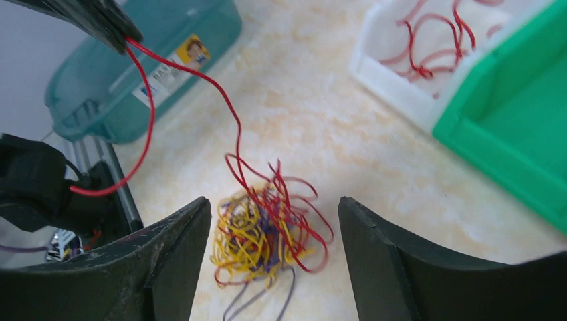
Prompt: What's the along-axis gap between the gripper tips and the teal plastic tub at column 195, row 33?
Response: 32.9 cm

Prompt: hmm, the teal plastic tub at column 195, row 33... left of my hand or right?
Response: left

